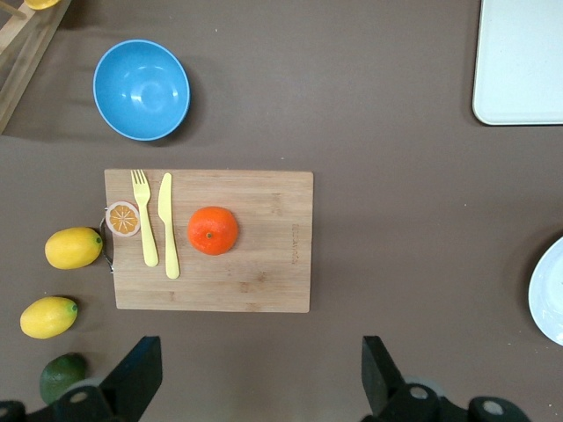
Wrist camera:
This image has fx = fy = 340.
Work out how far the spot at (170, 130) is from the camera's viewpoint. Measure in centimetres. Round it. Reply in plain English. The spot at (170, 130) sits 49 cm from the camera.
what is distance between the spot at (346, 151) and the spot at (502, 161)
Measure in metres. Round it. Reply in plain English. Measured in 3D, the distance from the spot at (346, 151) to the spot at (502, 161) is 0.25 m.
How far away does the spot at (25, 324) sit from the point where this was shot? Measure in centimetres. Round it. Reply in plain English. From the viewpoint of this photo, the spot at (25, 324) is 54 cm away.
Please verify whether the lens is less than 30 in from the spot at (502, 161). yes
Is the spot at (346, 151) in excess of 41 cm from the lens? yes
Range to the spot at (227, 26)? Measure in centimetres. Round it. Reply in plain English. Looking through the camera, the spot at (227, 26) is about 51 cm away.
